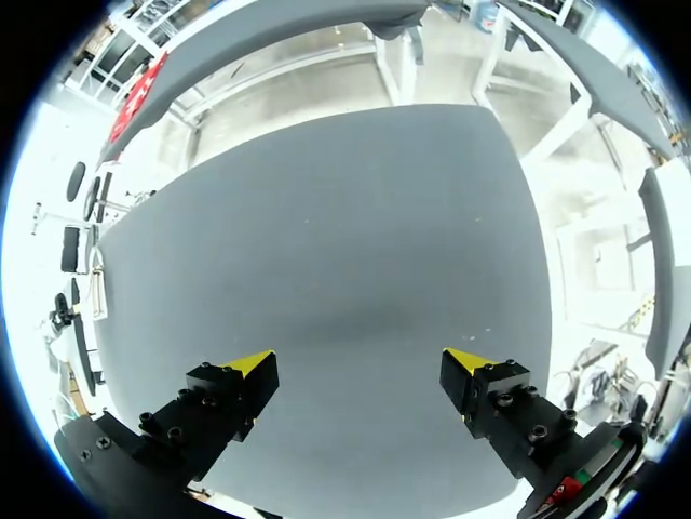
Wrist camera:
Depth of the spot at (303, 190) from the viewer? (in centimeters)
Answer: It's roughly 26.1 cm from the lens.
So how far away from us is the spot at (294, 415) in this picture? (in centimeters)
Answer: Roughly 24.0 cm.
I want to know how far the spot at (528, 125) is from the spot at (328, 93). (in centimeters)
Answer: ~128.9 cm
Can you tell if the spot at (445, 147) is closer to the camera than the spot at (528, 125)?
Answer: yes
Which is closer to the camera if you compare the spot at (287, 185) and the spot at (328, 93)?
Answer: I'd say the spot at (287, 185).
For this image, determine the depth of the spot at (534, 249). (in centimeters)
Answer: Approximately 21.8 cm.
